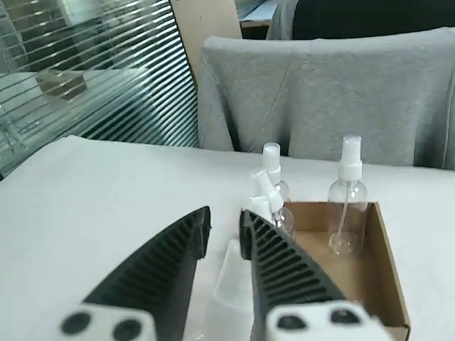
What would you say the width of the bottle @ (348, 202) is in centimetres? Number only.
3.9
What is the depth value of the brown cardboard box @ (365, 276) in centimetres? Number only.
35.6
